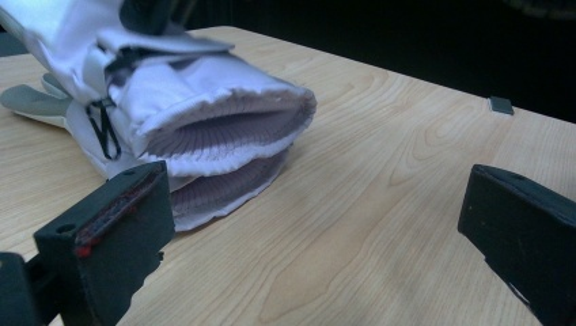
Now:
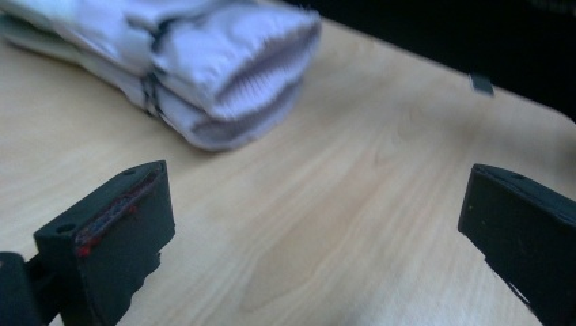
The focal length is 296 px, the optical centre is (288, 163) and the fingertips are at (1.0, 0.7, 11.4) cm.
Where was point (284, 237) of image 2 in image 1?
[300, 254]
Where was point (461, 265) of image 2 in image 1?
[479, 282]
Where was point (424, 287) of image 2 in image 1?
[440, 302]
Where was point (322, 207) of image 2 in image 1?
[337, 226]
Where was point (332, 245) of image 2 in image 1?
[346, 262]
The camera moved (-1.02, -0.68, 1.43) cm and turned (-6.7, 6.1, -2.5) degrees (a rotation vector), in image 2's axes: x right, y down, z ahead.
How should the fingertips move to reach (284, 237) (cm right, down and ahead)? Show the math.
In image 1: (300, 254)
Lens distortion: small
With the camera's turn undone = (300, 254) rotated by (6.7, -6.1, 2.5) degrees = (265, 217)
Disparity in y = 217 - 237 = -20 px
Pixels from centre = 217 - 163 = 54 px
Depth = (focal length · move down - pixels from centre · move ahead) / disparity = (296 · (-0.68) - 54 · 1.43) / (-20) = (-201.28 - 77.22) / (-20) = -278.5 / (-20) = 13.9 cm
Right of the camera = (x - centre x) · depth / focal length = (284 - 288) · 13.9 / 296 = -0.2 cm
Down from the camera = (y - centre y) · depth / focal length = (237 - 163) · 13.9 / 296 = 3.5 cm
Offset = (right, down, depth) - fingertips = (-0.2, 3.5, 13.9) - (1.0, 0.7, 11.4) = (-1.2, 2.8, 2.5) cm
Would the fingertips close on that exact spot? no
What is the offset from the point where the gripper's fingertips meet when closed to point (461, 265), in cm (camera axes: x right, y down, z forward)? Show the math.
In image 1: (479, 282)
Lens distortion: small
With the camera's turn undone = (479, 282) rotated by (6.7, -6.1, 2.5) degrees = (427, 245)
Disparity in x = 427 - 461 = -34 px
Pixels from centre = 427 - 288 = 139 px
Depth = (focal length · move right - pixels from centre · move ahead) / disparity = (296 · (-1.02) - 139 · 1.43) / (-34) = (-301.92 - 198.77) / (-34) = -500.69 / (-34) = 14.7 cm
Right of the camera = (x - centre x) · depth / focal length = (461 - 288) · 14.7 / 296 = 8.6 cm
Down from the camera = (y - centre y) · depth / focal length = (265 - 163) · 14.7 / 296 = 5.1 cm
Offset = (right, down, depth) - fingertips = (8.6, 5.1, 14.7) - (1.0, 0.7, 11.4) = (7.6, 4.4, 3.3) cm
Would the fingertips close on that exact spot? no
